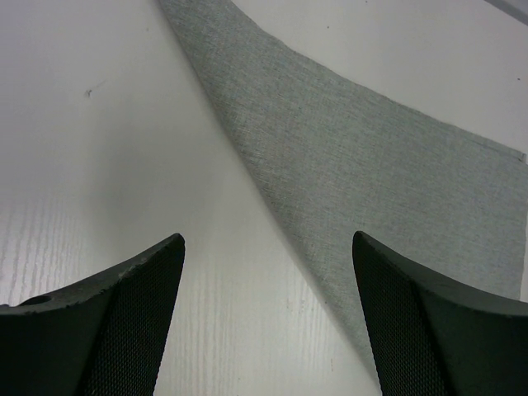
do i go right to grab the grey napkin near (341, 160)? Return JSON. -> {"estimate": true}
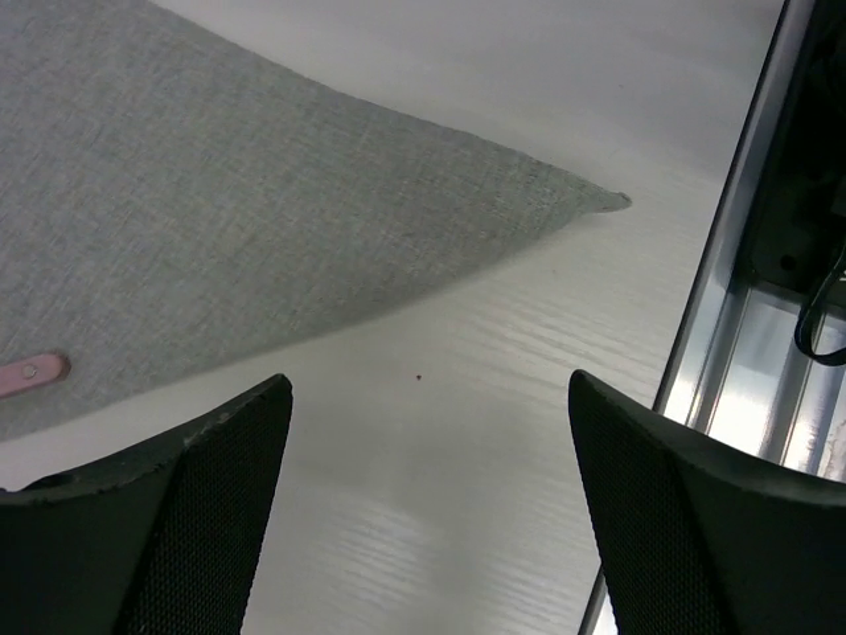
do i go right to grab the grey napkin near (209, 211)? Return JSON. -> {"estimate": false}
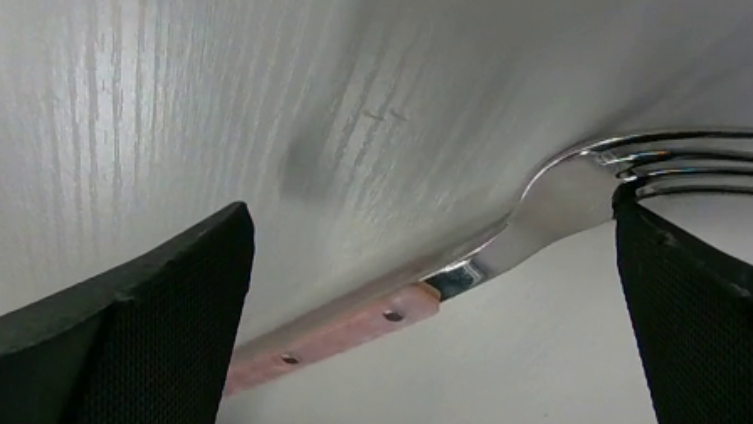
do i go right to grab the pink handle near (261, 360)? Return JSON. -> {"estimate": false}
